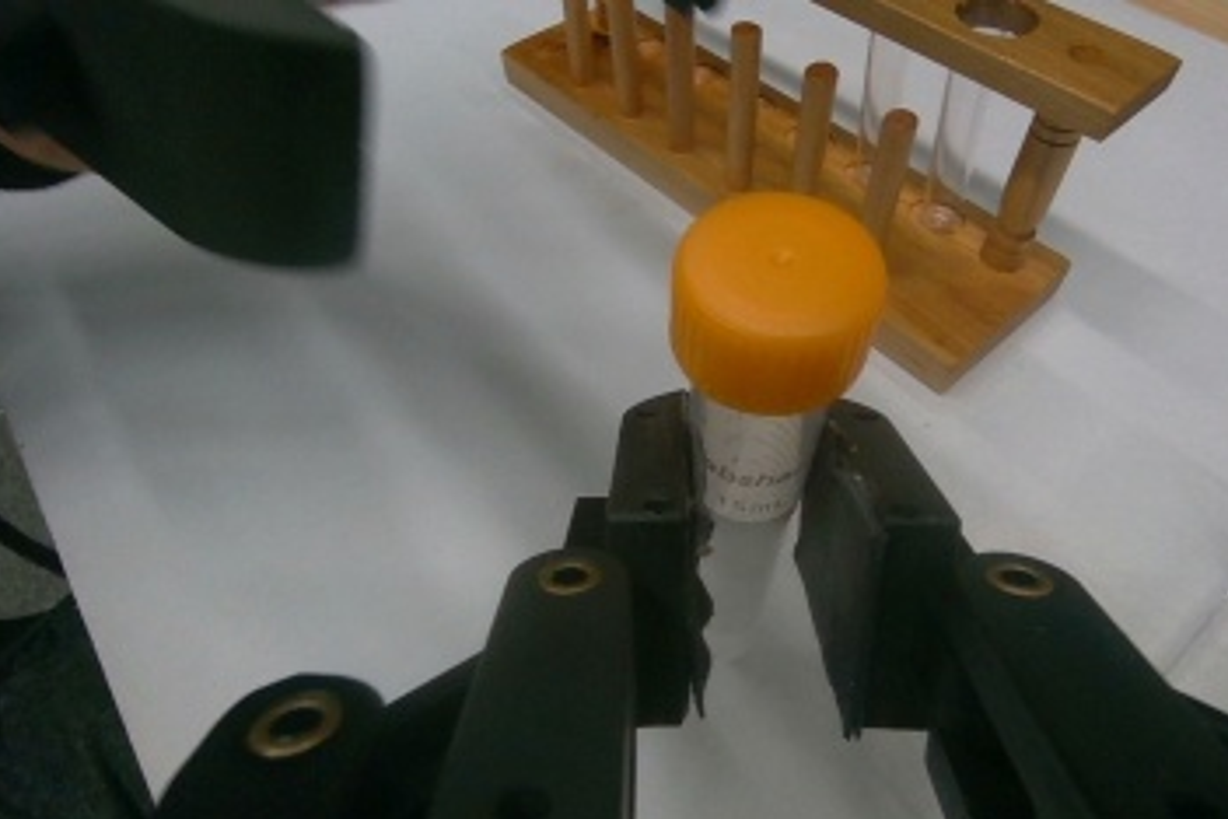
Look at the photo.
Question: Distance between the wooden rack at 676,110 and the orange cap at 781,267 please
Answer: ~239 mm

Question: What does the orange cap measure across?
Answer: ~16 mm

